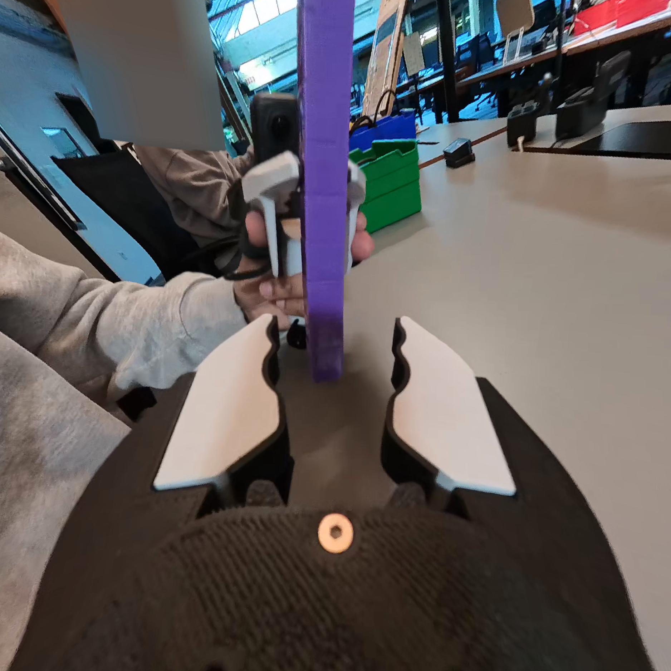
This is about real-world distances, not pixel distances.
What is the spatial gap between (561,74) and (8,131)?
4869mm

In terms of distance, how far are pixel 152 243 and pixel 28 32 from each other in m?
5.074

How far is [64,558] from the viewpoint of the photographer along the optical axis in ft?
0.166

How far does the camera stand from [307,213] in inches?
5.18

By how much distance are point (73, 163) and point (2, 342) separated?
102.9 centimetres

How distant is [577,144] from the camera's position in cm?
45.7

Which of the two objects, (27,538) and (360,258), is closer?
(360,258)

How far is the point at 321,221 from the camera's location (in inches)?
5.29

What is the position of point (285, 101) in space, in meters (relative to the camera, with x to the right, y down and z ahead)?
(-0.039, -0.185, 0.226)

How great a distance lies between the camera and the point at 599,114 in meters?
0.471

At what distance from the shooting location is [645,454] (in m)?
0.139

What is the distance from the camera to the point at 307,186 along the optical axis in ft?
0.414

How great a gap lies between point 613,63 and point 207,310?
664 millimetres

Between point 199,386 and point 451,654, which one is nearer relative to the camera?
point 451,654

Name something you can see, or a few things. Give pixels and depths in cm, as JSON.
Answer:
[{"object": "grey-brown sweatshirt", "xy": [195, 191], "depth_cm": 91.1}]

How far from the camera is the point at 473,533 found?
0.051 metres

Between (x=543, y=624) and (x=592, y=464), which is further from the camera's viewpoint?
(x=592, y=464)

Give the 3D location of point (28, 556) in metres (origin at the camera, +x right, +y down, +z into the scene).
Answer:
(-0.215, 0.154, 0.204)
